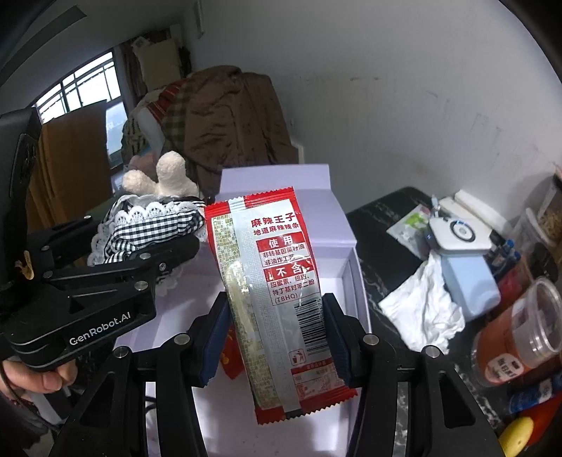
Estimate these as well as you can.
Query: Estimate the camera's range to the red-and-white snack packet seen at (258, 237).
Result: 4.8 inches.
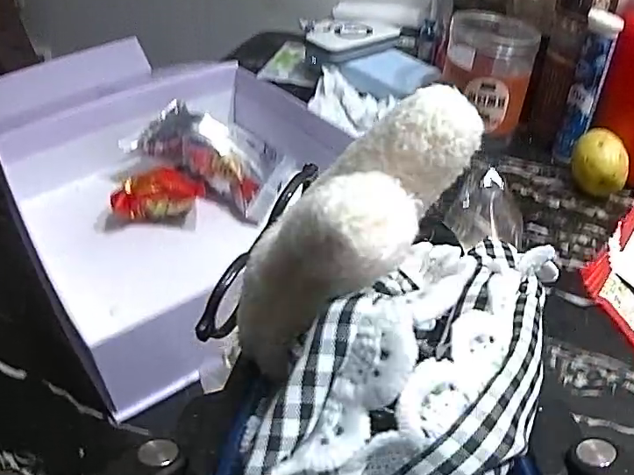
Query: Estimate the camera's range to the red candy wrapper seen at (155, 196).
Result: 13.2 inches.
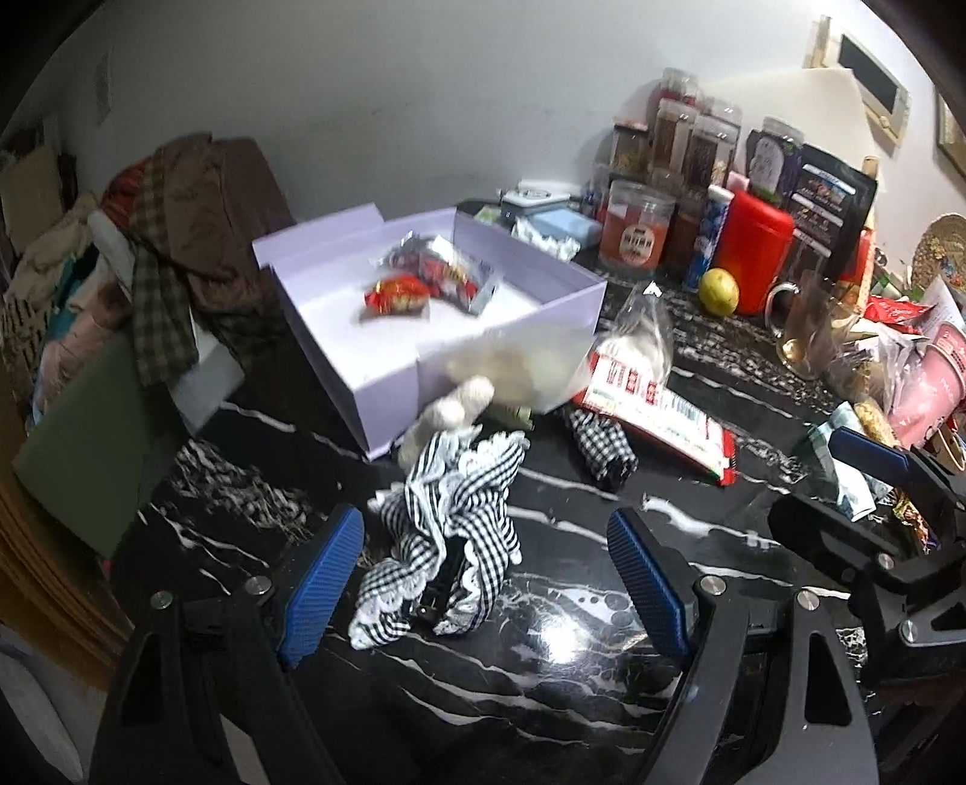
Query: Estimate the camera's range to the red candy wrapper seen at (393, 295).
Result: 12.0 inches.
